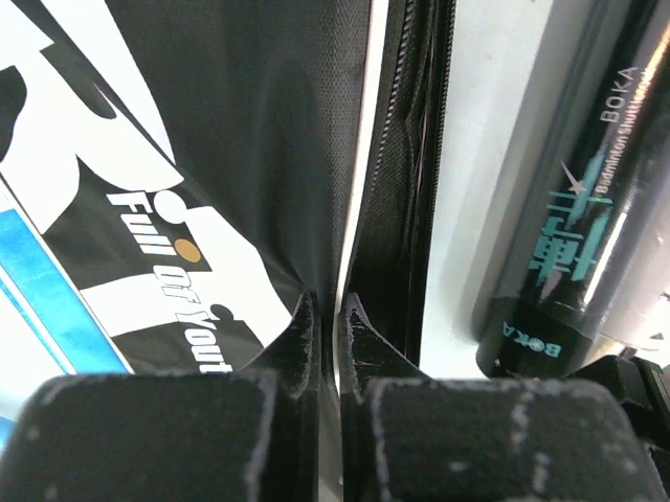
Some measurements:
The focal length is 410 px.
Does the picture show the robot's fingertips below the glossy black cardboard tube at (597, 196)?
Yes.

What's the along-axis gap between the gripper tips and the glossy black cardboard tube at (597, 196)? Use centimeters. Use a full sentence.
The forward offset of the glossy black cardboard tube at (597, 196) from the gripper's fingertips along the gripper's axis is 8.5 centimeters.

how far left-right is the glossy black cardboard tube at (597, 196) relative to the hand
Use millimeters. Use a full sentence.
The lateral offset of the glossy black cardboard tube at (597, 196) from the gripper fingertips is 144 millimeters to the right.

